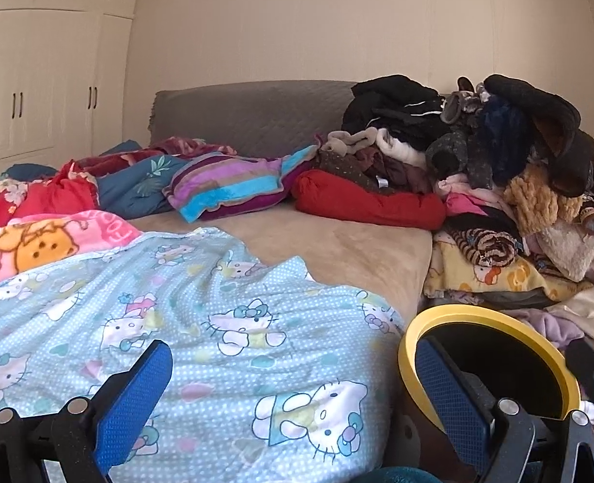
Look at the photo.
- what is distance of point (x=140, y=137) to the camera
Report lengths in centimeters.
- 250.2 centimeters
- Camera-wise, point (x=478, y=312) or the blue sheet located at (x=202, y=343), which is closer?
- the blue sheet located at (x=202, y=343)
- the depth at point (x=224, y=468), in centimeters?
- 17.9 centimeters
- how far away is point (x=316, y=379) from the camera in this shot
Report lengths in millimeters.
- 294 millimeters
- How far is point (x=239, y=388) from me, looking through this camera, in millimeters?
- 269 millimeters
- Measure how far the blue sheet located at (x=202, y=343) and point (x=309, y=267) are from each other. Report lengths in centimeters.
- 29.2 centimeters
